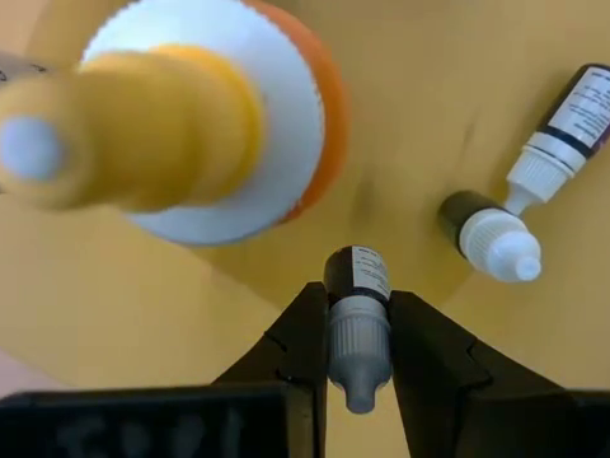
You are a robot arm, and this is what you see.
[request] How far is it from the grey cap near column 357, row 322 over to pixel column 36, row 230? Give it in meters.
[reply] 0.127 meters.
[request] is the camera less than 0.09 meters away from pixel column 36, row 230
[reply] No.
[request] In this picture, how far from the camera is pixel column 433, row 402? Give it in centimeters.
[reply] 6.8 centimeters.
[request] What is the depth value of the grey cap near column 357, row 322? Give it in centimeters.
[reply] 9.0 centimeters.
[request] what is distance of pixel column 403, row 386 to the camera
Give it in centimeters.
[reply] 8.3 centimeters.
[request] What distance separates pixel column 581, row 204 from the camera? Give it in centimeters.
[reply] 13.8 centimeters.
